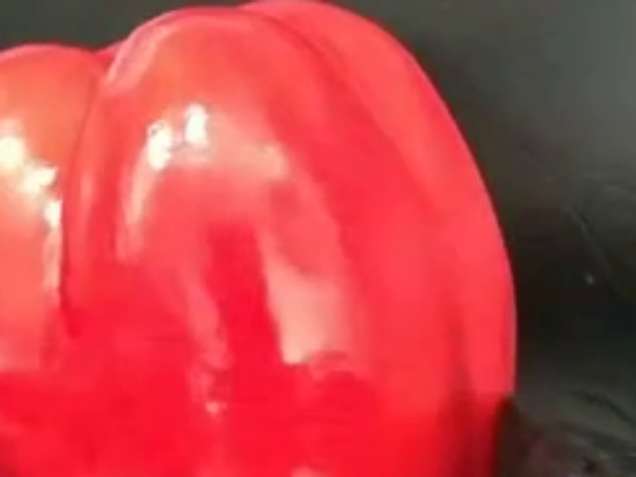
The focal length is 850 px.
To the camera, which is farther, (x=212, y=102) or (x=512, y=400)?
(x=512, y=400)

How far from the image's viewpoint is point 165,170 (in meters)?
0.090

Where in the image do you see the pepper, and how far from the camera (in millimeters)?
[207,329], 90 millimeters

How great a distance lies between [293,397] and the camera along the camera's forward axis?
0.300ft

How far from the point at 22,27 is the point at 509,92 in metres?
0.087

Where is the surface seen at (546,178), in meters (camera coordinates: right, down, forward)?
(0.035, -0.009, 0.143)

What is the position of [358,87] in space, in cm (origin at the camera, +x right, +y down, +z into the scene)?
(0.4, -1.7, 10.2)

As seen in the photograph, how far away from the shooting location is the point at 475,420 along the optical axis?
0.106 m

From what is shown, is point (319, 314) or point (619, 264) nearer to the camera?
point (319, 314)

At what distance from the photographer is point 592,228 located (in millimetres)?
142

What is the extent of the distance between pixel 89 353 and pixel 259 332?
0.064 ft

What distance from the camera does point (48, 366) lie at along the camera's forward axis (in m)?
0.093

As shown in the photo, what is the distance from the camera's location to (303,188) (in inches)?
3.59

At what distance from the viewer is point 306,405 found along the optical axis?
9.2 centimetres

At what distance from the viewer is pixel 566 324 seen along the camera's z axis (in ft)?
0.477

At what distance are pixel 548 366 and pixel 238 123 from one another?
0.080 metres

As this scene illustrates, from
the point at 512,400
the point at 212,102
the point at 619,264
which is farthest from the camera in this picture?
the point at 619,264

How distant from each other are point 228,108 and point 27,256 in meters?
0.028
